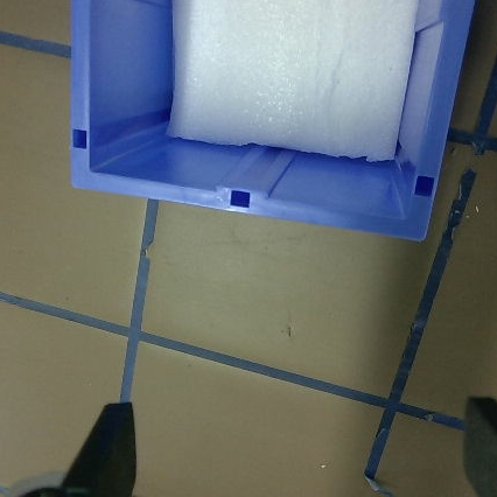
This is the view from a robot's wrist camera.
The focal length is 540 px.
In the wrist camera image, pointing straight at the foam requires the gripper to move up.
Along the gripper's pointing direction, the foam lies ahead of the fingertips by 227 mm.
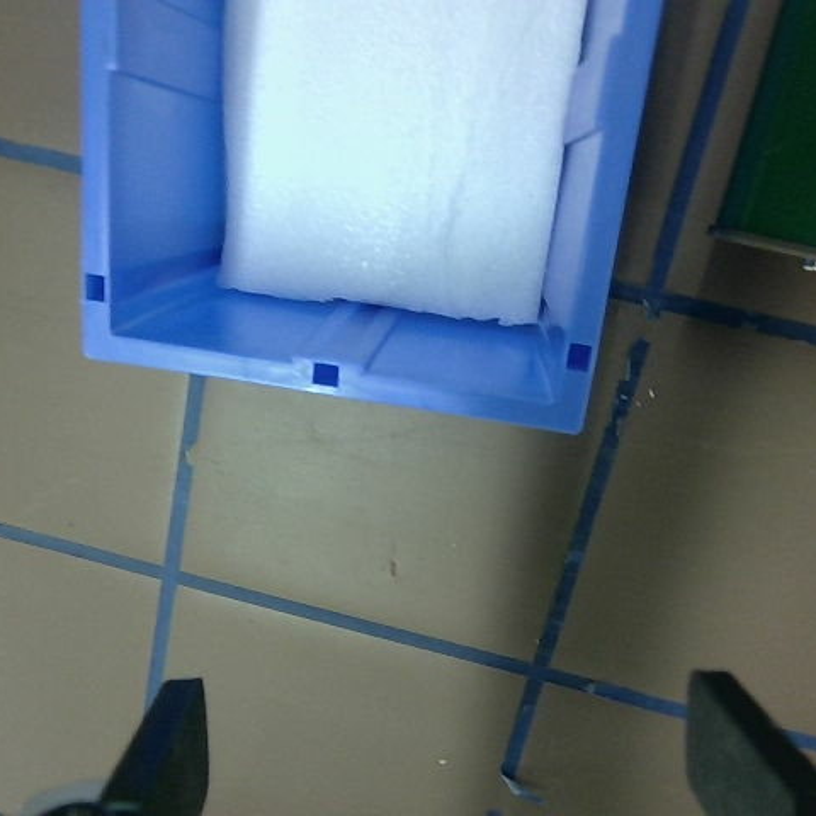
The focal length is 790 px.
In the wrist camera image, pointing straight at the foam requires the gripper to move up.
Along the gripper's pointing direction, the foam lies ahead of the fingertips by 246 mm.
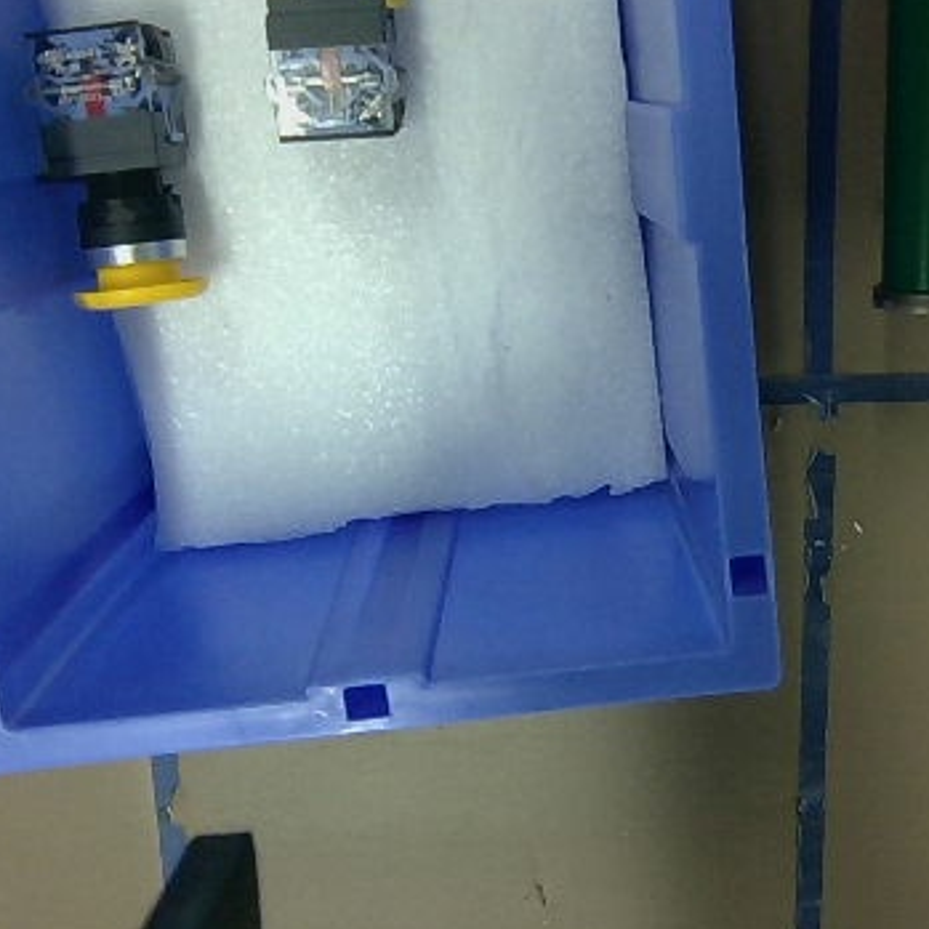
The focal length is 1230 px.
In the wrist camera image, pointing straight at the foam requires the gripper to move up.
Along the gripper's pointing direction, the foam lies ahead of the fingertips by 235 mm.
